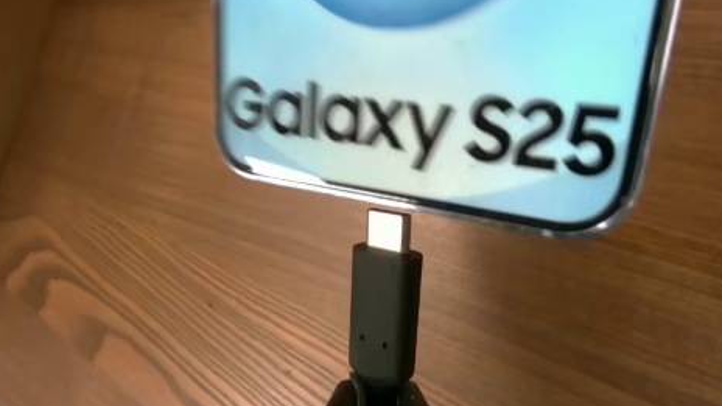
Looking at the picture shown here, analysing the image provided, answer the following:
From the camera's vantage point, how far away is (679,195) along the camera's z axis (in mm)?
271

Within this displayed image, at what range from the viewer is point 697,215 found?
26.5 cm

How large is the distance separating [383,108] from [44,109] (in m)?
0.730

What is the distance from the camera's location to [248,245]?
0.432m

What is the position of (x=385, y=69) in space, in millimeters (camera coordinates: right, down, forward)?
(4, -20, 78)

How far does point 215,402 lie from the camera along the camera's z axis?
0.415 meters

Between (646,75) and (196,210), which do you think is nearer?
(646,75)

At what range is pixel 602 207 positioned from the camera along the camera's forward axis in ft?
0.210

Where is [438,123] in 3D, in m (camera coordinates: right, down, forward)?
(0.012, -0.012, 0.075)

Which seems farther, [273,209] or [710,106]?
[273,209]

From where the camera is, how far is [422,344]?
13.05 inches

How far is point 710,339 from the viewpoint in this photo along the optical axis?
0.820ft

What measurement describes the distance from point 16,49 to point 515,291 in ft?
2.342

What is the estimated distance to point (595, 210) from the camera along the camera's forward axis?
0.064 m

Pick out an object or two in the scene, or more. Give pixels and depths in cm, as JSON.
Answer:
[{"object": "charger plug", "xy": [388, 307], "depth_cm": 8.9}]

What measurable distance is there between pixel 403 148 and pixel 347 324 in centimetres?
30.2

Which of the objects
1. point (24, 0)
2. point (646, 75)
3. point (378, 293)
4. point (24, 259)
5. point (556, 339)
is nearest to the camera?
point (646, 75)
